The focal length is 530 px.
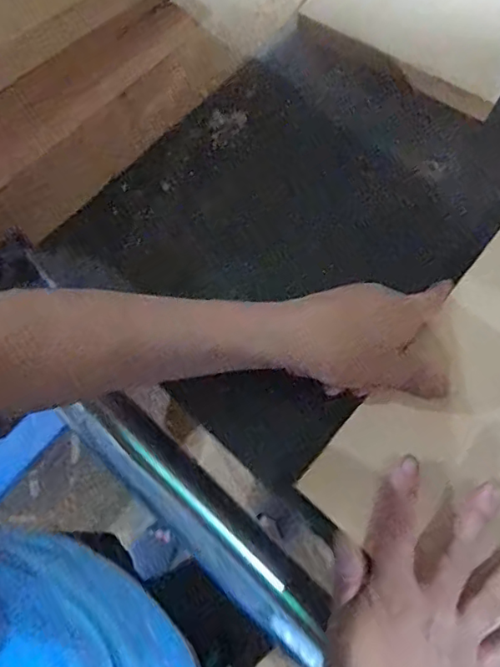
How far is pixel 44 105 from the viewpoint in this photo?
0.404 metres

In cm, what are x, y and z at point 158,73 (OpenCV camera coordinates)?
(-8.0, -22.9, 44.1)

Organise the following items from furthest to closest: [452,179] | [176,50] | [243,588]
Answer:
[176,50], [452,179], [243,588]

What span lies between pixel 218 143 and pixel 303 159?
0.231 feet

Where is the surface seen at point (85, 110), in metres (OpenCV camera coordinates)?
(-0.135, -0.185, 0.422)

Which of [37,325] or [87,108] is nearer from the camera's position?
[37,325]

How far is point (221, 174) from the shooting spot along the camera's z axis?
0.411 m

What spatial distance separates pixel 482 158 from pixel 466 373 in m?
0.183

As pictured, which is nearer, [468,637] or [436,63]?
[468,637]

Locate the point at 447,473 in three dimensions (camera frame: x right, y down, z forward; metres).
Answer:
(0.118, 0.081, 0.326)

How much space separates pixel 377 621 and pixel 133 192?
32.1 cm

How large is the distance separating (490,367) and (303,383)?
0.396ft

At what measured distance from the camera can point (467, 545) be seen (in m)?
0.306

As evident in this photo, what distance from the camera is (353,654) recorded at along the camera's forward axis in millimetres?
285

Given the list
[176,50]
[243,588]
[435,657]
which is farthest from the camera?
[176,50]

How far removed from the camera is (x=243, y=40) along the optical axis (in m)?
0.457

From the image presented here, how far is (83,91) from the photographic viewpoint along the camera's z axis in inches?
16.20

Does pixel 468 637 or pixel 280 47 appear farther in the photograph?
pixel 280 47

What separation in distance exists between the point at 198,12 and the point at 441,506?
445 millimetres

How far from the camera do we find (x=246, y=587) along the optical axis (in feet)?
1.189

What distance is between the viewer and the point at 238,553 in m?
0.365

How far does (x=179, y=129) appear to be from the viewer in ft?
1.399

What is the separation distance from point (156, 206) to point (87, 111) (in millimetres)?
106
